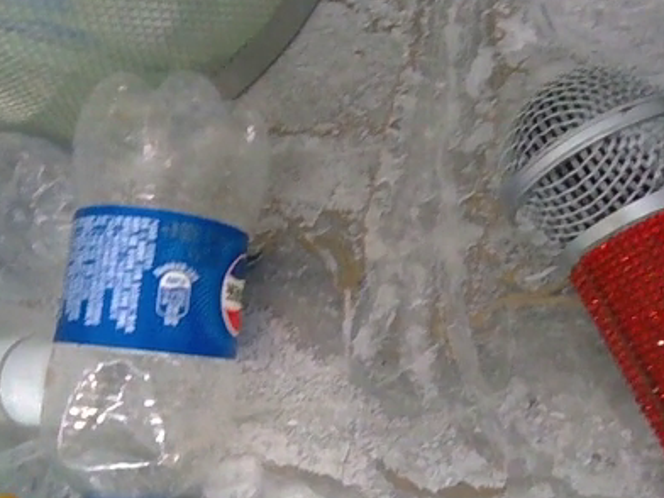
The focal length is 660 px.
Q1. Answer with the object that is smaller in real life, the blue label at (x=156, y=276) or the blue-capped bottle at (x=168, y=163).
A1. The blue label

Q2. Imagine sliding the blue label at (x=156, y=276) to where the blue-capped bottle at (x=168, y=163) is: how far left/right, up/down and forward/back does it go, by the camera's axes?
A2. Right 0.002m, up 0.033m, forward 0.003m

